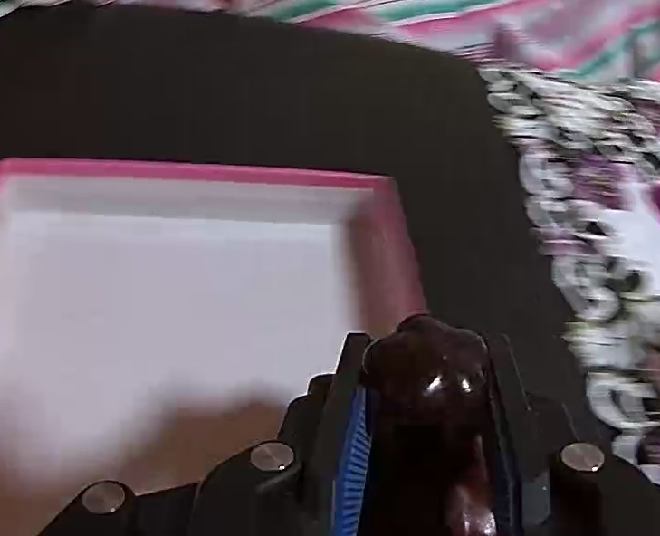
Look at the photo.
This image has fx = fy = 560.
Q1. At what distance from the camera does the surface at (23, 479) appear?
A1. Approx. 6.8 inches

Q2. At what distance from the camera does the surface at (142, 279) appear?
A2. Approx. 9.3 inches

Q3. At what distance from the camera does the surface at (468, 58) appear?
A3. Approx. 16.4 inches

Q4. At what distance from the camera does the surface at (32, 451) appear?
A4. Approx. 7.1 inches

Q5. At what distance from the camera does the surface at (572, 185) appear?
A5. Approx. 12.7 inches

Q6. At what distance from the camera does the surface at (247, 330) appear?
A6. Approx. 9.0 inches

Q7. Checking: how far is the surface at (152, 168) from my camera right now?
A7. Approx. 9.6 inches

Q8. How far is the surface at (142, 279) away from the surface at (468, 58)?
A8. Approx. 12.5 inches

